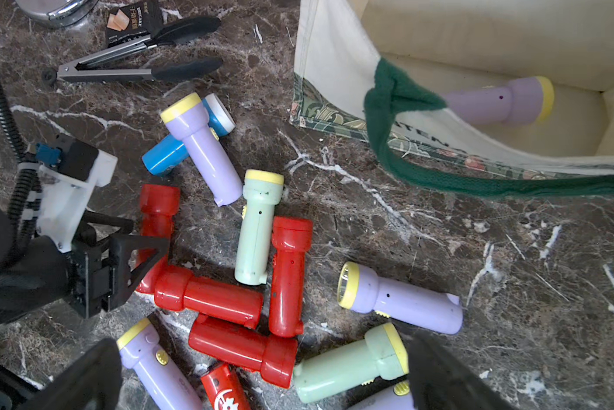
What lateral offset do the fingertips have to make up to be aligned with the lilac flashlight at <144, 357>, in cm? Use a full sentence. To line the gripper up with the lilac flashlight at <144, 357>, it needs to move 13.6 cm left.
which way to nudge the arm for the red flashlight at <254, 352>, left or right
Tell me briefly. The red flashlight at <254, 352> lies to the gripper's left.
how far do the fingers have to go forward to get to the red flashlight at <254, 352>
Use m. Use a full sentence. To be level with the red flashlight at <254, 352>, the gripper must still advance 0.146 m.
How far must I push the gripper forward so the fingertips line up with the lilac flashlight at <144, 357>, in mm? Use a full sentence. Looking down the gripper's axis, the fingertips are behind the lilac flashlight at <144, 357> by 151 mm.
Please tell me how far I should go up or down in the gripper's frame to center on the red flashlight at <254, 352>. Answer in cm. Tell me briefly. The gripper should go 20.3 cm down.
